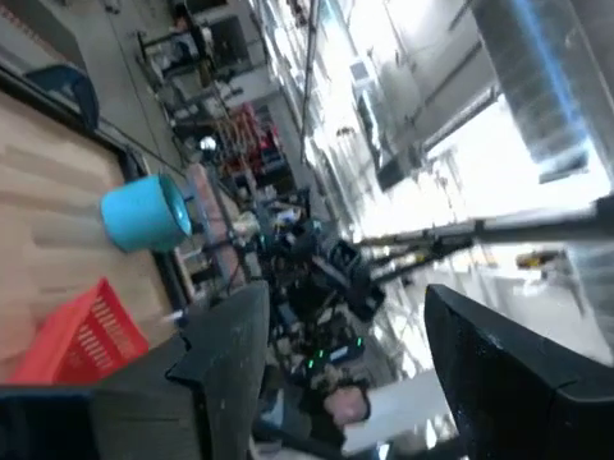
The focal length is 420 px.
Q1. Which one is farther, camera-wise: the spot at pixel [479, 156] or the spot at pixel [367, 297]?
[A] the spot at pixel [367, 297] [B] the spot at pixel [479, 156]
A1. B

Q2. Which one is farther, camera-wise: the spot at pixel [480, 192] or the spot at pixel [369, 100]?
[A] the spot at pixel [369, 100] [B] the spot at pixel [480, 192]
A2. A

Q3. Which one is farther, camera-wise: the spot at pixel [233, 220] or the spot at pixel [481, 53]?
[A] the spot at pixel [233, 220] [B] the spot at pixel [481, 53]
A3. B

